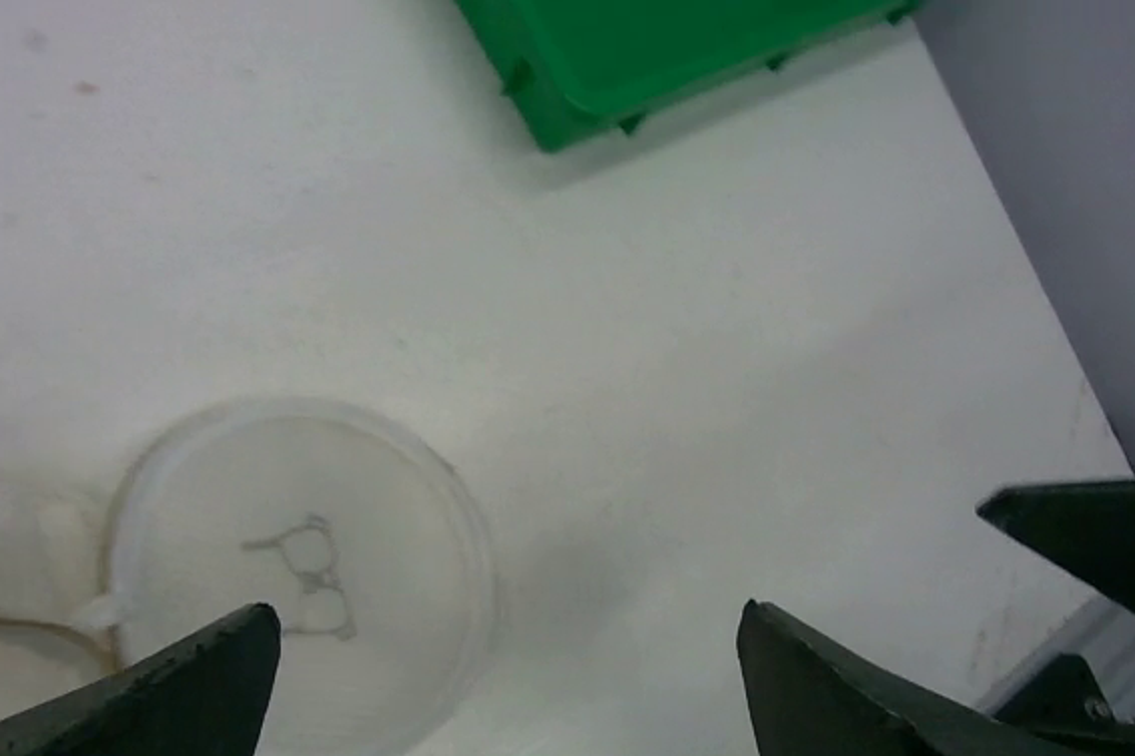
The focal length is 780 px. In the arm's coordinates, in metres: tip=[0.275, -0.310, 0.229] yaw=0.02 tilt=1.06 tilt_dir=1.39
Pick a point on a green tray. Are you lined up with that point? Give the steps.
Green tray: pixel (538, 45)
Going straight down, the gripper lands at: (373, 627)
Gap right in the image ~ 0.054 m
Gap up in the image ~ 0.264 m
Image right, in the arm's axes = (cos(yaw), sin(yaw)) = (cos(0.02), sin(0.02)) = (1.000, 0.020)
Image up, in the arm's axes = (-sin(yaw), cos(yaw)) = (-0.020, 1.000)
Move = gap right * image right + gap up * image up = 0.054 * (1.000, 0.020) + 0.264 * (-0.020, 1.000) = (0.049, 0.265) m
New position = tip + move = (0.275, -0.310) + (0.049, 0.265) = (0.324, -0.045) m
Distance to move = sqrt(0.049**2 + 0.265**2) = 0.269 m
Lined up (within 0.02 m)? 0.269 >= 0.02, so no
